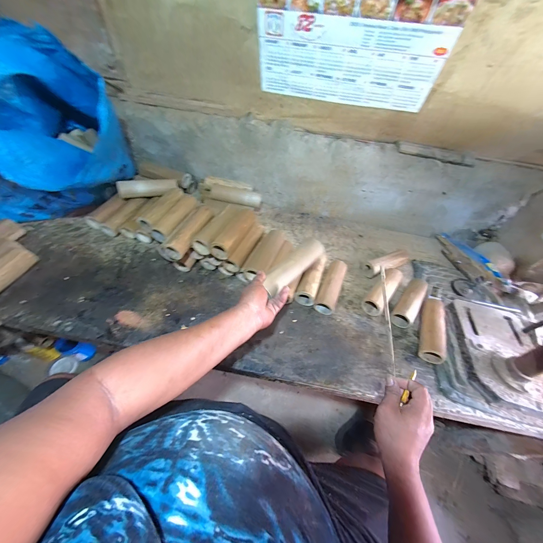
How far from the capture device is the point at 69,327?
567 mm

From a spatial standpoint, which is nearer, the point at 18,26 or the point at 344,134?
the point at 18,26

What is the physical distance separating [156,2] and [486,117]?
0.960 metres

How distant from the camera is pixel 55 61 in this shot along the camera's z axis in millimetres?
566

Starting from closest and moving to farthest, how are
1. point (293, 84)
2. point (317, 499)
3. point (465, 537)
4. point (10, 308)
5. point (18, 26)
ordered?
point (317, 499)
point (18, 26)
point (10, 308)
point (293, 84)
point (465, 537)

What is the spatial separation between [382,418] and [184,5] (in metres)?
1.062

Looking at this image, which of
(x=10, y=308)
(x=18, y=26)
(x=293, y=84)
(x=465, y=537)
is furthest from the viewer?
(x=465, y=537)

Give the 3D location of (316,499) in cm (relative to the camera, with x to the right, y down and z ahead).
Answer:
(5.8, 29.6, 30.4)

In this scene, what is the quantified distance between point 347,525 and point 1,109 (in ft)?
3.694

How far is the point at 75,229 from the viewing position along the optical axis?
2.550 ft

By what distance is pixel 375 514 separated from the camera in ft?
1.310

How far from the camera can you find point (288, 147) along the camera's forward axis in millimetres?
832

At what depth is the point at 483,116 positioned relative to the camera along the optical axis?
651mm

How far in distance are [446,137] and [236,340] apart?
900mm

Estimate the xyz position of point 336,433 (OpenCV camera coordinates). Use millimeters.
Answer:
(256, 642, 924)

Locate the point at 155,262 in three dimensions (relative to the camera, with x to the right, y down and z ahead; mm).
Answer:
(-352, -27, 711)

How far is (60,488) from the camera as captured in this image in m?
0.195

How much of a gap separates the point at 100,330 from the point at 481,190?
1260mm

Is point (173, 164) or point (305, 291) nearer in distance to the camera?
point (305, 291)

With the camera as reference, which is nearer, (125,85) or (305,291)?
(305,291)

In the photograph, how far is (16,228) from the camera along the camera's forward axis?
2.295ft

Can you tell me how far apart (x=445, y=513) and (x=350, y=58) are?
4.868 feet

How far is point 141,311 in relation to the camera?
0.608 metres
